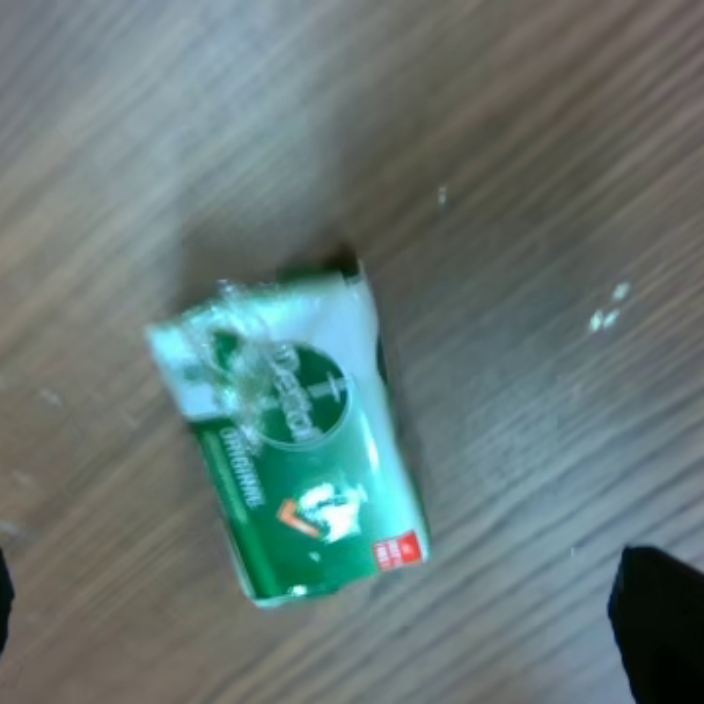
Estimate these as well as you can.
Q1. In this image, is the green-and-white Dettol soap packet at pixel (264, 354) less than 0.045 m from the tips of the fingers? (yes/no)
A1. No.

